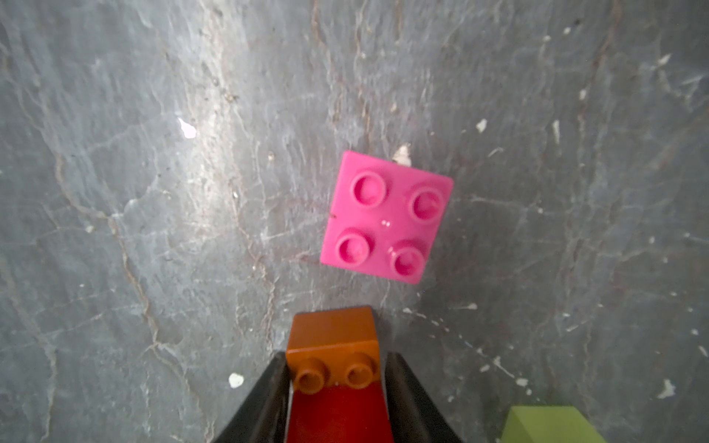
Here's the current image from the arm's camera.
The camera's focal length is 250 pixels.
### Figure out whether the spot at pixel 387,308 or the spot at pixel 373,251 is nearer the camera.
The spot at pixel 373,251

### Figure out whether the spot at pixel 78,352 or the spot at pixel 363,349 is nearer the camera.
The spot at pixel 363,349

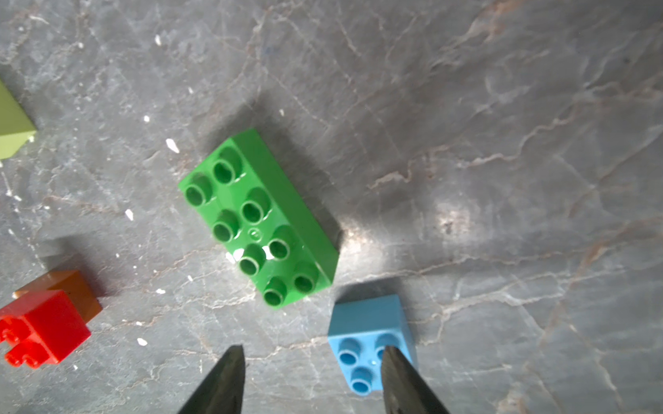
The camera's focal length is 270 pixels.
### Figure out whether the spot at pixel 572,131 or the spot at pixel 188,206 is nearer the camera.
The spot at pixel 572,131

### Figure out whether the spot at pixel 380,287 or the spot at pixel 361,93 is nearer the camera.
The spot at pixel 361,93

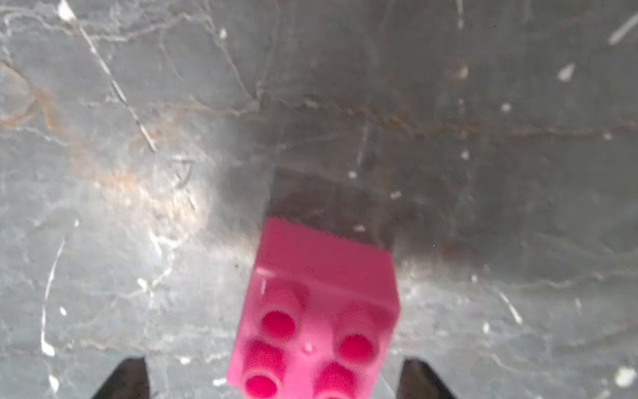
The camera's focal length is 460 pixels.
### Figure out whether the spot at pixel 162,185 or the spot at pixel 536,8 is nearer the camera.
The spot at pixel 536,8

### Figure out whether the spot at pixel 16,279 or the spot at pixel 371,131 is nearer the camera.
The spot at pixel 371,131

